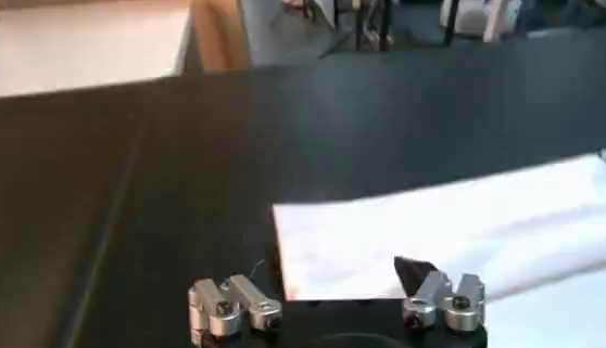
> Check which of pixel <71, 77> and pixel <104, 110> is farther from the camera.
pixel <71, 77>
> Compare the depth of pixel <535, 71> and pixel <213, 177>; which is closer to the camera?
pixel <213, 177>
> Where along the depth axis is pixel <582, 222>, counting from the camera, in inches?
approximately 11.4 inches
